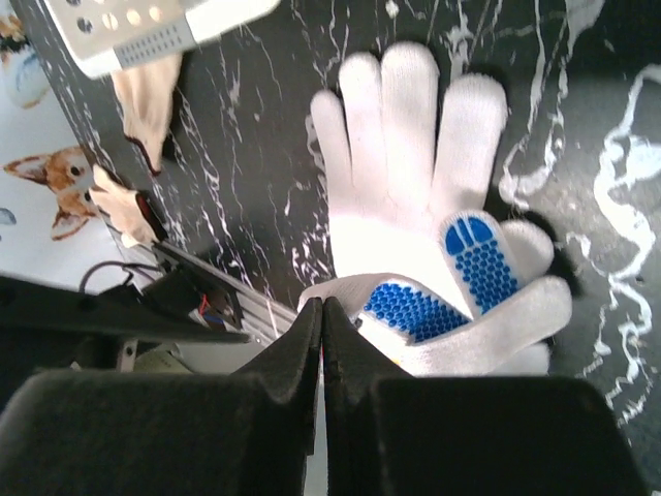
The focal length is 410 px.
When you look at this photo, can you tell me which of the two, point (61, 100) or point (222, 281), is positioned farther away from the camera that took it? Answer in a sentence.
Point (61, 100) is farther.

depth check: point (55, 279) vs point (11, 290), which is farther
Answer in a sentence.
The more distant is point (55, 279).

What's the depth of point (543, 112) in this frame? Tell me briefly.
Approximately 16.5cm.

Tell me the distance between point (419, 65) and point (222, 281). Tell me briefly.
About 37.8cm.

